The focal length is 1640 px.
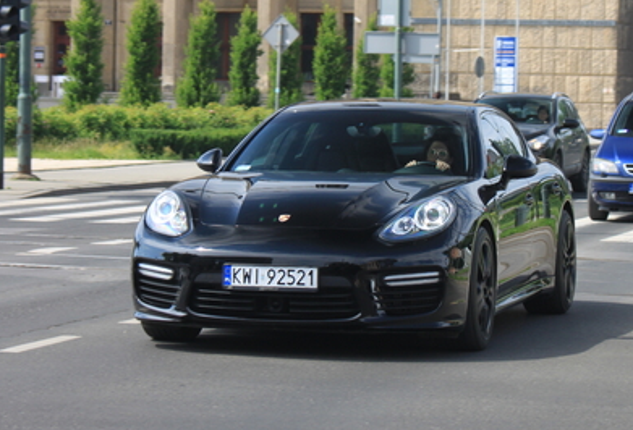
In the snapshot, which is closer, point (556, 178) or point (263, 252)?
point (263, 252)

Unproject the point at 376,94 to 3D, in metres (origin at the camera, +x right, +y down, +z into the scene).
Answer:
(2.59, -5.22, 70.91)

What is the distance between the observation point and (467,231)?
9.04 metres

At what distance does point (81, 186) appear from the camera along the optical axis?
25621 mm

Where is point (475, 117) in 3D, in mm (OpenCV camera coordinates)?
(1002, -619, 10346)

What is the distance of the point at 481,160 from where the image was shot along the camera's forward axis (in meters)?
9.99

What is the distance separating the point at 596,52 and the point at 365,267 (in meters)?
66.9

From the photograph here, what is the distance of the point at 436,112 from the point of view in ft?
33.7

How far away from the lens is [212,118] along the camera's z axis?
46.2m

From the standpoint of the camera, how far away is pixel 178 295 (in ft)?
29.2

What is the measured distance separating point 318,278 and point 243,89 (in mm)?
58842

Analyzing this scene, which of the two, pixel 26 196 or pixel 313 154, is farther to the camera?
pixel 26 196

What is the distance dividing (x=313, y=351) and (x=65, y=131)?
30319 millimetres

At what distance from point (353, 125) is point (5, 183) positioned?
648 inches

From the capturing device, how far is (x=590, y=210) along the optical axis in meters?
21.4

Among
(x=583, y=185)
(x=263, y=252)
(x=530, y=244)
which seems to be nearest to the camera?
(x=263, y=252)

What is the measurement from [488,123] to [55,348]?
3190 mm

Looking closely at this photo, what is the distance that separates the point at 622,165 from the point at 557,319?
10.1m

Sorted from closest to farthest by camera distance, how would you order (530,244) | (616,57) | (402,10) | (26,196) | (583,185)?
(530,244)
(26,196)
(583,185)
(402,10)
(616,57)

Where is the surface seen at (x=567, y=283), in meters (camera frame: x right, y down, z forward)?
(1.75, 0.48, 11.45)

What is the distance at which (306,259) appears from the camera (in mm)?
8609

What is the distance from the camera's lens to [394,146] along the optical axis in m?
9.98

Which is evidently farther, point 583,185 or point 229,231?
point 583,185
